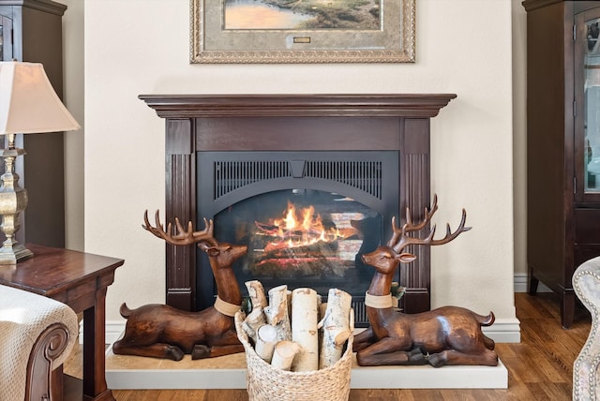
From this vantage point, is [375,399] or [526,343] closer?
[375,399]

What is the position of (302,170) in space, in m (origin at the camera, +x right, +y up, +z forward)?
(0.01, 0.15, 3.17)

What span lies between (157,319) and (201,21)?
1.44m

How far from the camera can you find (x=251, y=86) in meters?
3.21

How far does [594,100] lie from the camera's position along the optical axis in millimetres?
3492

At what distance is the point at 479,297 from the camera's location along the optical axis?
129 inches

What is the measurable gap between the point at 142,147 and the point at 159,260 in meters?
0.57

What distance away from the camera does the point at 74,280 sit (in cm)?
219

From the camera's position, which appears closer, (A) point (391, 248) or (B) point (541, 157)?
(A) point (391, 248)

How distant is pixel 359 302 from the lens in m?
3.29

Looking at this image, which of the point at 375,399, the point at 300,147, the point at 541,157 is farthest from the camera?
the point at 541,157

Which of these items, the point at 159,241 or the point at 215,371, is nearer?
the point at 215,371

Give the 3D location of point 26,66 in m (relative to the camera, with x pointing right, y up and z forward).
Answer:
(-0.98, 0.48, 2.34)

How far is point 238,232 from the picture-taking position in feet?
10.7

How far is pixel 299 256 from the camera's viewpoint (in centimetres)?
329

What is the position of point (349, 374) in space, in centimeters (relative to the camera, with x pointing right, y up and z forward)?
(18, -65, 243)

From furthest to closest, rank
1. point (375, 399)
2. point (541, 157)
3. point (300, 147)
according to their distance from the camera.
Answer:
point (541, 157) → point (300, 147) → point (375, 399)

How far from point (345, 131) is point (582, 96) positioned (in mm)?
1351

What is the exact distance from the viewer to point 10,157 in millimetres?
2398

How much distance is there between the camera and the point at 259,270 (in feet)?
10.8

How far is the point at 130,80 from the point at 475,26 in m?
1.72

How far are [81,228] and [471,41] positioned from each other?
2.52m

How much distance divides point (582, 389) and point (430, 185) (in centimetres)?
132
